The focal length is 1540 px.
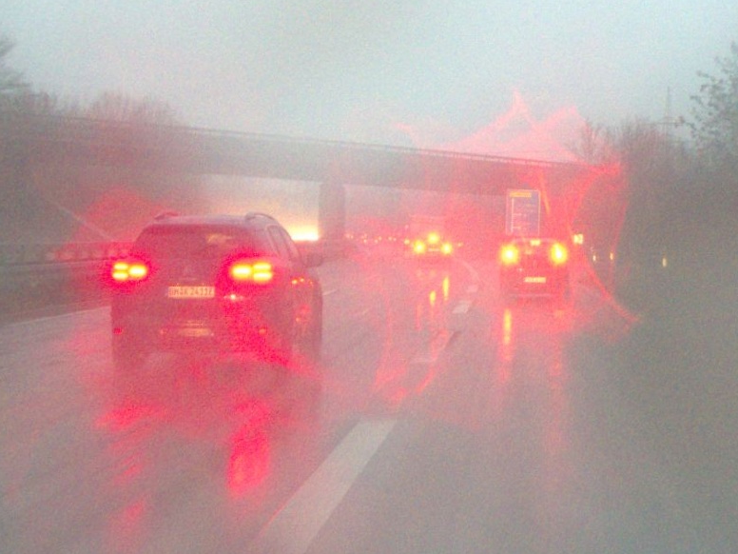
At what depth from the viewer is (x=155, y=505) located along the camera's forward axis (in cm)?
1521

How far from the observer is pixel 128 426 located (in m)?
15.1

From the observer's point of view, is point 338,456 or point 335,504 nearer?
point 335,504

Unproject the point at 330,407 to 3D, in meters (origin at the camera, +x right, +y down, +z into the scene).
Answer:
(-0.36, 1.21, 15.18)

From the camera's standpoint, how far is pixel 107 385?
1526cm

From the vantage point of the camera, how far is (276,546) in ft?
25.4

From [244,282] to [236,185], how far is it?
2.97 feet

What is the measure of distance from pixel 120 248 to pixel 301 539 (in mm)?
7725

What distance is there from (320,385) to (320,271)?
1.06m

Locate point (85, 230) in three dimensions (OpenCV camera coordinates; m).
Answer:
(-2.67, -0.42, 15.08)

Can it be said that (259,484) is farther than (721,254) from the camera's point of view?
No

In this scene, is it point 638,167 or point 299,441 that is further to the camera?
point 638,167

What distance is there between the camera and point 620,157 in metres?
21.6

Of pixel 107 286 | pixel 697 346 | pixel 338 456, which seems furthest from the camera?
pixel 697 346

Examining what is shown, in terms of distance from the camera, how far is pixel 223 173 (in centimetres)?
1527

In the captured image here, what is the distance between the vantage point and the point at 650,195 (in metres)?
21.7

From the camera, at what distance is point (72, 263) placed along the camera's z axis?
15.0 m

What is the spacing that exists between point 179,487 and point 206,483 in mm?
270

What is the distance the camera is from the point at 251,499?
49.8 feet

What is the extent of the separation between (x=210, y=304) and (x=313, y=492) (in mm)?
6317

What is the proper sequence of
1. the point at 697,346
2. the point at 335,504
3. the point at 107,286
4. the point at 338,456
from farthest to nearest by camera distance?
the point at 697,346 → the point at 107,286 → the point at 338,456 → the point at 335,504

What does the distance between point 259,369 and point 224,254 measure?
113 centimetres

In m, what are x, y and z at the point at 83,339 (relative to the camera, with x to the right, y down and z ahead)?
(-2.73, 0.57, 15.36)
